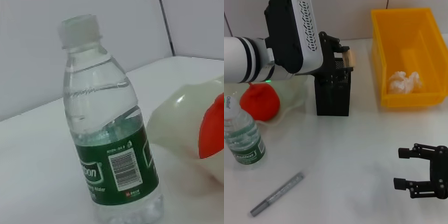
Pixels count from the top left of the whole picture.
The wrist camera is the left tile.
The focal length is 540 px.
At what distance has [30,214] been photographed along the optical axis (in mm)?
530

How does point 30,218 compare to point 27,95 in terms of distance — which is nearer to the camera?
point 30,218

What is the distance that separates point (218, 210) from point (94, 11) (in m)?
0.571

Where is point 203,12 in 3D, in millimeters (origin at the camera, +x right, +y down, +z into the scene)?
(149, -163, 888)

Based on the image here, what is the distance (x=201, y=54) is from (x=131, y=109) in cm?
54.3

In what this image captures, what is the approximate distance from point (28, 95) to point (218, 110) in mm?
502

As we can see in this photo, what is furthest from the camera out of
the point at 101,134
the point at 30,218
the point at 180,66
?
the point at 180,66

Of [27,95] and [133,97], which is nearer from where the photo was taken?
[133,97]

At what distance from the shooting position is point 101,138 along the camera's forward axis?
420 millimetres

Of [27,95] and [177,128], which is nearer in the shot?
[177,128]

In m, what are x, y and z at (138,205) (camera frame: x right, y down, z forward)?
(0.021, 0.075, 0.438)

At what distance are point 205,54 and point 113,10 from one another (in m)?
0.180

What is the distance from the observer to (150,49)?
1.001m

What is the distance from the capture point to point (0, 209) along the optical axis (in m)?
0.560

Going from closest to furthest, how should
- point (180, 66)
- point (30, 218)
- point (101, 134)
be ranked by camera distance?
point (101, 134)
point (30, 218)
point (180, 66)

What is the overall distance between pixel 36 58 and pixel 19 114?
102 millimetres

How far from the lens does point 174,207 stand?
1.543ft

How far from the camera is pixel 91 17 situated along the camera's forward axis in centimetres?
41.1

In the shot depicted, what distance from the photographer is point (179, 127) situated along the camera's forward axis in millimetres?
557

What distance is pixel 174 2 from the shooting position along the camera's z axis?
0.953 metres

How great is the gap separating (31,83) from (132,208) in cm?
52.7

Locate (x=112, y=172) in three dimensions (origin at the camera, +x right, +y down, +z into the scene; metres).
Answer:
(0.000, 0.048, 0.427)

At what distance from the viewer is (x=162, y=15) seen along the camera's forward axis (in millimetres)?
996
